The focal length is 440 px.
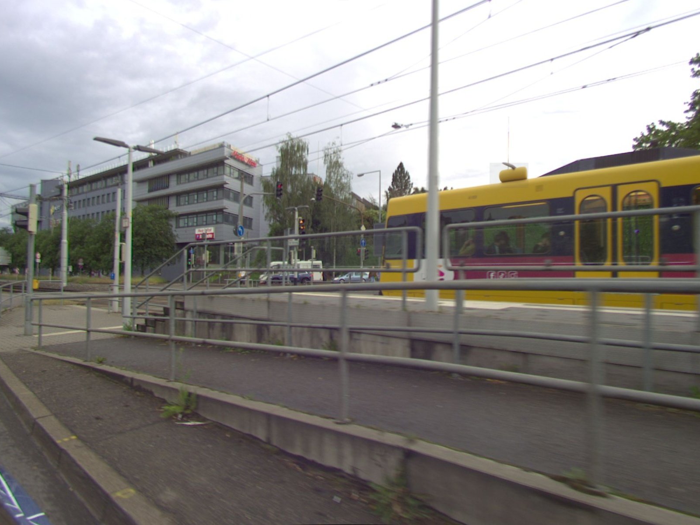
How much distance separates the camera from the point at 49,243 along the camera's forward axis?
7334 centimetres

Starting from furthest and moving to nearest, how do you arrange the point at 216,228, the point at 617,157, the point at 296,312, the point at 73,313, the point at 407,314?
the point at 216,228, the point at 73,313, the point at 617,157, the point at 296,312, the point at 407,314

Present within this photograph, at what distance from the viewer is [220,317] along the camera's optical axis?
23.2 feet

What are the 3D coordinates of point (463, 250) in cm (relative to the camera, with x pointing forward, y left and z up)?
(1063, -275, 29)

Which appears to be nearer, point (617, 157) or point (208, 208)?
point (617, 157)

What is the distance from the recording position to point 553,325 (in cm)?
367

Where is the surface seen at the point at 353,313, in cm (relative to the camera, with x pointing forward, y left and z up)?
(512, -4, -58)

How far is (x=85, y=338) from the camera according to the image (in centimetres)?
896

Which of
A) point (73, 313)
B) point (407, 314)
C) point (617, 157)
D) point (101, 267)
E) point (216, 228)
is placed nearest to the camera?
point (407, 314)

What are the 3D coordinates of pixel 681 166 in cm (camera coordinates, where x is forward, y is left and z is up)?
(777, -587, 165)

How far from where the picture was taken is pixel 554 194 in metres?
9.19

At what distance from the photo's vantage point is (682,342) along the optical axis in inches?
118

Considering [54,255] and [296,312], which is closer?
[296,312]

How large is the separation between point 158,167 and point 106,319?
2799 inches

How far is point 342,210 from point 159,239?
2451 centimetres

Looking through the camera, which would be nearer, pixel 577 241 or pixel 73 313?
pixel 577 241

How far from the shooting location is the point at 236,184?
6709cm

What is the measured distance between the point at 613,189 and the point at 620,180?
0.19 m

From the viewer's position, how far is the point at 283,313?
19.7ft

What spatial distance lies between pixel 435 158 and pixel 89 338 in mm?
8152

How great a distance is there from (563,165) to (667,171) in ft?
6.37

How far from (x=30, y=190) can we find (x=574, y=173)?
38.1ft

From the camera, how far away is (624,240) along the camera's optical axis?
8.34 metres
